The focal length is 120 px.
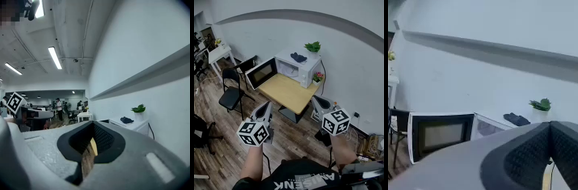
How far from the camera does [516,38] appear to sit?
80.0 centimetres

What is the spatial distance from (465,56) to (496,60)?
1.272ft

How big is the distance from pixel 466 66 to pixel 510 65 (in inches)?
19.35

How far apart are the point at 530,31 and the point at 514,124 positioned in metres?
0.629

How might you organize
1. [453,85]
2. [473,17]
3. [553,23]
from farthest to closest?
[453,85], [473,17], [553,23]

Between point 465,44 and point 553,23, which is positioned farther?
point 465,44

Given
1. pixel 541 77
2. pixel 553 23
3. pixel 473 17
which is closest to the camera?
pixel 553 23

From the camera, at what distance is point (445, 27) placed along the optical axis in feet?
4.505

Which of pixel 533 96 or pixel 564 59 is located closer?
pixel 564 59

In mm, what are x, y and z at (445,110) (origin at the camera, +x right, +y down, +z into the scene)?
(-424, 173, 1523)

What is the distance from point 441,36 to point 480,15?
2.033 feet

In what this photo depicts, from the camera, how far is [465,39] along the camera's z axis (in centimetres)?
117.0

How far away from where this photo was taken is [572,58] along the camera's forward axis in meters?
0.610

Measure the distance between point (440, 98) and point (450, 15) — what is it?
0.934 meters

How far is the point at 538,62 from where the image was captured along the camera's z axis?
0.845m

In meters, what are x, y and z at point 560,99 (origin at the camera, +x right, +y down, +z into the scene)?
(0.525, 0.052, 0.753)

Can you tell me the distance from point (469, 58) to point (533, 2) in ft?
2.659

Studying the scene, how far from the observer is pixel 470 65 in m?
1.266

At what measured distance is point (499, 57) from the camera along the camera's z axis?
3.486 ft

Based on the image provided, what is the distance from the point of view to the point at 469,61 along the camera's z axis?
1275 mm

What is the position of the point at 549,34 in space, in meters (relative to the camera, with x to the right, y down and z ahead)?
(0.401, -0.394, 0.647)

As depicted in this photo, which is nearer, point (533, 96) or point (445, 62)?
point (533, 96)

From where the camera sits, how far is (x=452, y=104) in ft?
4.724
